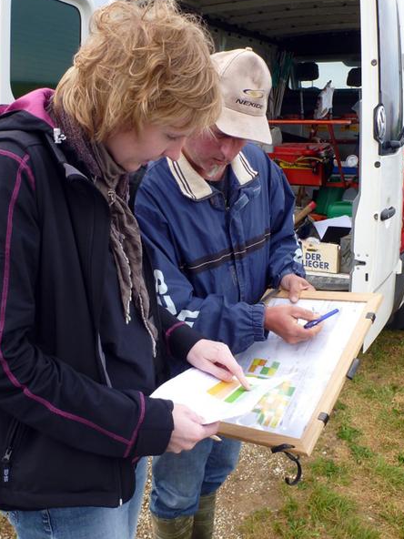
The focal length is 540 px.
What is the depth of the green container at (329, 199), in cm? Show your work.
Endpoints: (327, 187), (327, 216)
Physical size ≈ 28.0 cm
Apparent size = 216 - 187 = 29 px
Distance from the camera = focal length × physical size / apparent size = 540 × 28.0 / 29 = 521.4 cm
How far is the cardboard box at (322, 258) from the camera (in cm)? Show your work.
Endpoints: (302, 256), (339, 256)
Physical size ≈ 24.7 cm
Apparent size = 339 - 302 = 37 px
Distance from the camera = focal length × physical size / apparent size = 540 × 24.7 / 37 = 360.5 cm
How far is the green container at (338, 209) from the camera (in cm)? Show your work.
Endpoints: (326, 210), (352, 208)
Physical size ≈ 22.9 cm
Apparent size = √((352 - 326)² + (210 - 208)²) = 26 px
Distance from the camera = focal length × physical size / apparent size = 540 × 22.9 / 26 = 475.6 cm
